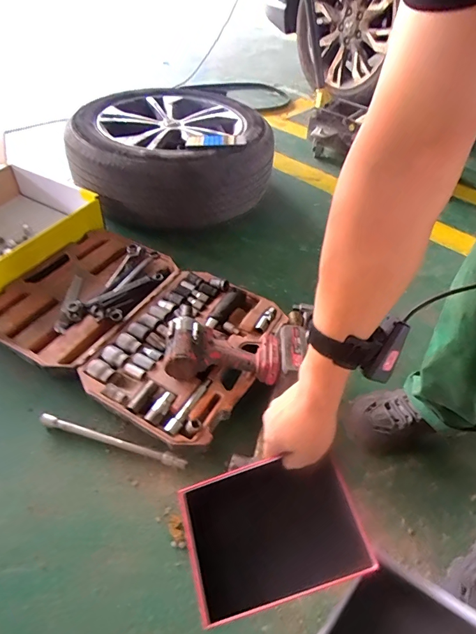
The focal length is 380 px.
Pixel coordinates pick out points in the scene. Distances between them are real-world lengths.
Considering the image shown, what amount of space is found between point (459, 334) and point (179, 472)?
0.478 metres

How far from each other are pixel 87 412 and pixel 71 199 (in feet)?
2.410

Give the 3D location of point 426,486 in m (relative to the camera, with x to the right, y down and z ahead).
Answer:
(0.328, 0.296, 0.654)

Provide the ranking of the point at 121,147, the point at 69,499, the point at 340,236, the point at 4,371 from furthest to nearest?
the point at 121,147, the point at 4,371, the point at 69,499, the point at 340,236

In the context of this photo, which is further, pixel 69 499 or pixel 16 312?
pixel 16 312

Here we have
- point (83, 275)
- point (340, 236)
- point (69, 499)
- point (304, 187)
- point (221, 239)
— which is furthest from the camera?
point (304, 187)

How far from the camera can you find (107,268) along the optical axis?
0.902 m

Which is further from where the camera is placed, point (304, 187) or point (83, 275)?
point (304, 187)

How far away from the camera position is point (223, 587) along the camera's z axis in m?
0.443

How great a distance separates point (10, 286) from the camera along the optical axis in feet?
2.641

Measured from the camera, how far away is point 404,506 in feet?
2.060

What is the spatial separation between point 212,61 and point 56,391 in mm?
2124

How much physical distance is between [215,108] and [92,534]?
3.973ft

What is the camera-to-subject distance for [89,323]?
77.3 cm

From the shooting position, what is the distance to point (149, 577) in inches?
21.13

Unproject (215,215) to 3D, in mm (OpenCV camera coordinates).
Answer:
(-61, -282, 1042)

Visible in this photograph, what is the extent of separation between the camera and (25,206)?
106.0cm

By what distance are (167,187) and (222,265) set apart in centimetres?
24.5

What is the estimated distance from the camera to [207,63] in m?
2.097

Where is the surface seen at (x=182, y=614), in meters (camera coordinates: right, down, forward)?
(-0.076, 0.404, 0.511)

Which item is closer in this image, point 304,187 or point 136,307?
point 136,307

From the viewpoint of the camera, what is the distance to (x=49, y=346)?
73.8 centimetres

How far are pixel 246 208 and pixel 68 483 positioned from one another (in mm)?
867
